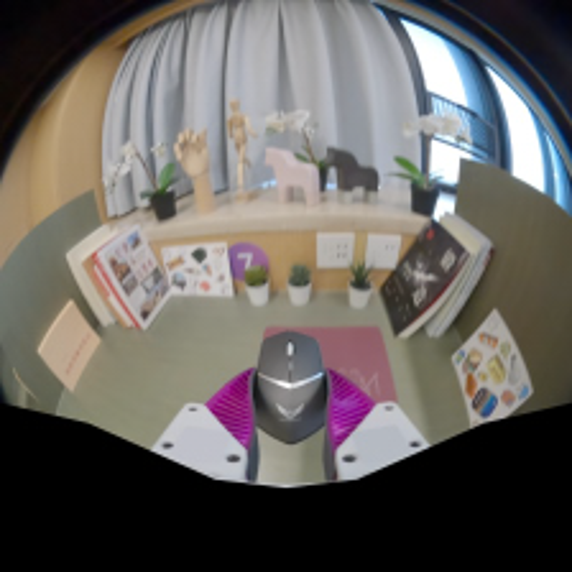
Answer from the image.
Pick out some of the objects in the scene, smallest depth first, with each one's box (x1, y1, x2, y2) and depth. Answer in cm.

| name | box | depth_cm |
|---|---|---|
| book | [424, 214, 493, 337] | 34.8 |
| book | [380, 220, 467, 337] | 38.9 |
| red mouse pad | [263, 327, 398, 403] | 42.0 |
| white potted orchid | [393, 112, 472, 217] | 43.6 |
| wooden hand model | [174, 130, 214, 214] | 45.6 |
| book | [92, 225, 171, 329] | 46.9 |
| white potted orchid | [266, 110, 329, 192] | 49.3 |
| black horse figurine | [327, 148, 378, 189] | 49.4 |
| pink horse figurine | [266, 148, 319, 207] | 50.7 |
| wooden mannequin figure | [227, 100, 258, 202] | 51.5 |
| small potted succulent | [347, 260, 373, 309] | 52.7 |
| small potted succulent | [289, 263, 312, 306] | 53.1 |
| white potted orchid | [102, 140, 176, 220] | 53.8 |
| small potted succulent | [245, 266, 268, 306] | 54.1 |
| purple round sign | [230, 243, 268, 281] | 55.9 |
| sticker sheet | [161, 243, 235, 296] | 58.2 |

